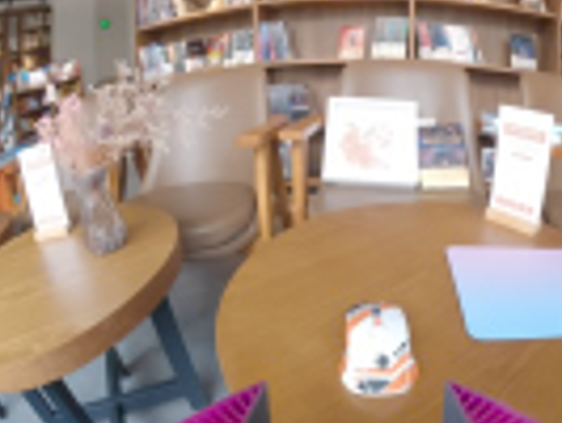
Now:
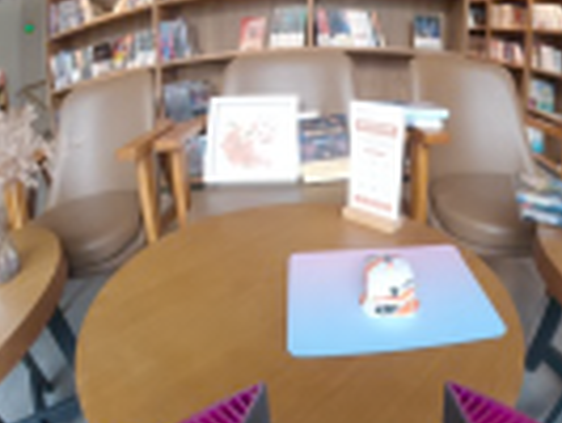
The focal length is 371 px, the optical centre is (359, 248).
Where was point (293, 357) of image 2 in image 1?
[475, 340]
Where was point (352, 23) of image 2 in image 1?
[453, 38]
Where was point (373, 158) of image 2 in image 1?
[520, 162]
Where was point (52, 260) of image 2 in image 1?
[169, 236]
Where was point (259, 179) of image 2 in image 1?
[377, 181]
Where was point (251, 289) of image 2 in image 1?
[414, 276]
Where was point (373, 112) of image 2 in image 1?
[520, 116]
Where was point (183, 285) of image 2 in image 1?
[339, 267]
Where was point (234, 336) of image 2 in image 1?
[408, 317]
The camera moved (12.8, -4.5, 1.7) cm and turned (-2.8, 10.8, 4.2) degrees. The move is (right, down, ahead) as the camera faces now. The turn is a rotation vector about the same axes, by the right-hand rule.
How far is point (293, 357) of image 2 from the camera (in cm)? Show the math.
Same point in image 1: (475, 340)
Lens distortion: too large to triangulate
Depth by eye ~ 38.9 cm
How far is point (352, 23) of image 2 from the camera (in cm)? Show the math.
Same point in image 1: (453, 38)
Lens distortion: too large to triangulate
Depth by eye ~ 170.0 cm
